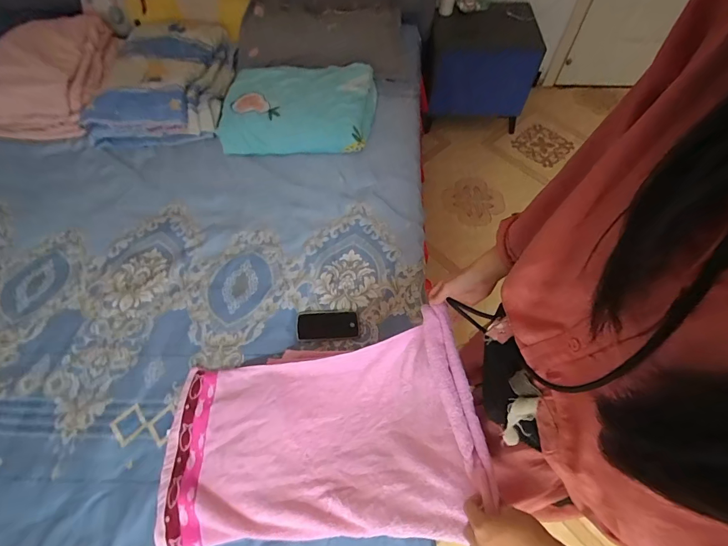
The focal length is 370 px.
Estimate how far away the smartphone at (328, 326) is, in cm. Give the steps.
Edges: (296, 328), (358, 324)
Real span parallel to the image plane ≈ 16.9 cm
Span in the image = √((358 − 296)² + (328 − 324)²) = 62 px
Depth = focal length × real span ÷ span in the image = 370 × 16.9 ÷ 62 = 100.9 cm
